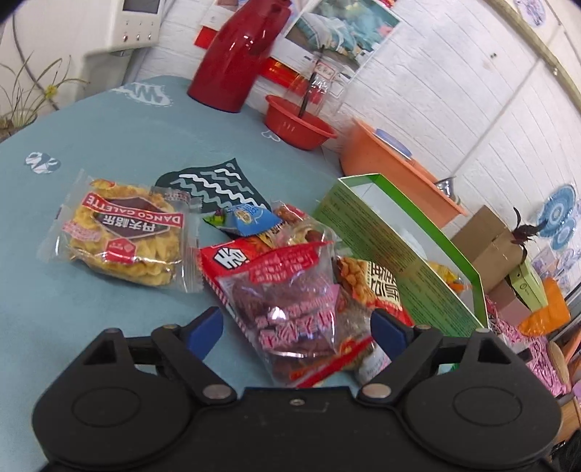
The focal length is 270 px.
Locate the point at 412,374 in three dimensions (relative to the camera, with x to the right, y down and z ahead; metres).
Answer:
(0.032, 0.035, 0.064)

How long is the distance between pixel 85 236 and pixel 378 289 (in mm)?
248

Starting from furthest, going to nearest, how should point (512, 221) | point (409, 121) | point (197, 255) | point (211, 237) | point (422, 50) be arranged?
1. point (512, 221)
2. point (409, 121)
3. point (422, 50)
4. point (211, 237)
5. point (197, 255)

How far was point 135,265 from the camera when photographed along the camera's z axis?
15.3cm

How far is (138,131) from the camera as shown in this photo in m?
0.29

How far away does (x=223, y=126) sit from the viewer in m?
0.44

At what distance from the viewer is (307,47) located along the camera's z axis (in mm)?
507

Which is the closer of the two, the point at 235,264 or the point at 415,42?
the point at 235,264

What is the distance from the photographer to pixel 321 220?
0.34 meters

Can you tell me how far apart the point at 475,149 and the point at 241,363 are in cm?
88.8

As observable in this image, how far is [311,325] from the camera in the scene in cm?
14.9

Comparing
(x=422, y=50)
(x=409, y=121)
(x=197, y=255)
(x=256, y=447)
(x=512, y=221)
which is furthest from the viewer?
(x=512, y=221)

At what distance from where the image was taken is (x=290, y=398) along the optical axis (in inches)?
2.30

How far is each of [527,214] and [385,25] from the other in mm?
938

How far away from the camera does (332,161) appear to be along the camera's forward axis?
620 mm

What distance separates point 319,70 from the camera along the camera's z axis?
18.93 inches

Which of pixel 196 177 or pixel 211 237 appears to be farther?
pixel 196 177

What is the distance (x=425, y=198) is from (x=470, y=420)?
537 mm

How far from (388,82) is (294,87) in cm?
25.6

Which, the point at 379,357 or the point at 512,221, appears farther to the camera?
the point at 512,221

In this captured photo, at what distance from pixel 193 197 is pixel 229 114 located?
342mm

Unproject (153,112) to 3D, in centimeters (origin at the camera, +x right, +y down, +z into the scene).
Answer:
(-23.1, -21.9, 35.0)

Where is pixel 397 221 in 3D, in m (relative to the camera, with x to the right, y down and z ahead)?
(0.189, -0.052, 0.487)
